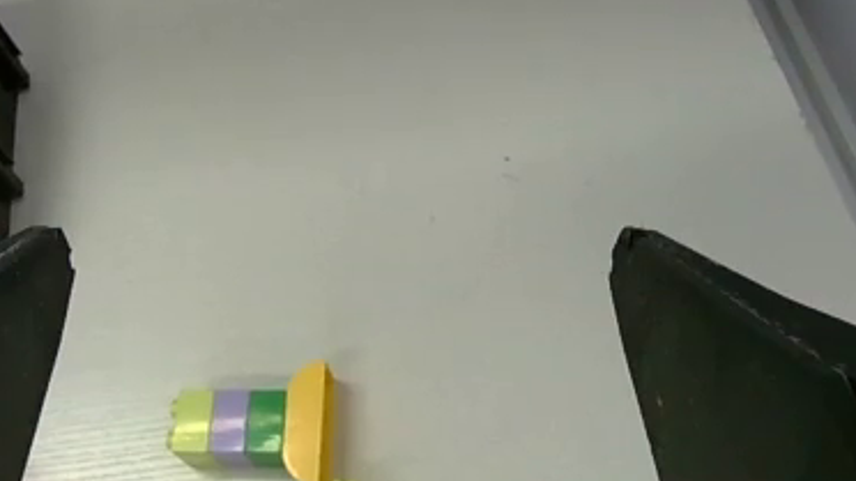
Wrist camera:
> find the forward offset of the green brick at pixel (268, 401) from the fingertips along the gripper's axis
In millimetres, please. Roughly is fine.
111 mm
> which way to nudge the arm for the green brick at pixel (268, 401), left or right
left
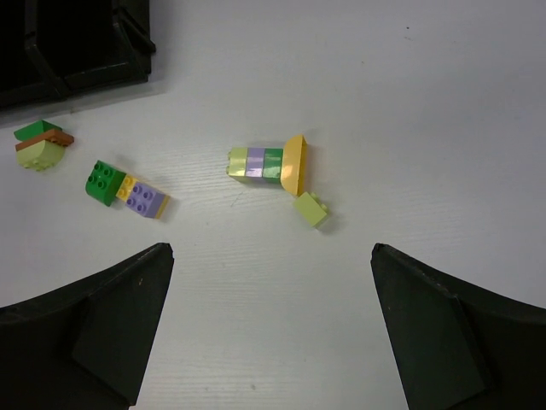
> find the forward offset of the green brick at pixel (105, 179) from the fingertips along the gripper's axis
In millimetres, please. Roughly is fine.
199 mm
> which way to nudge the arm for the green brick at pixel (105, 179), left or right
left
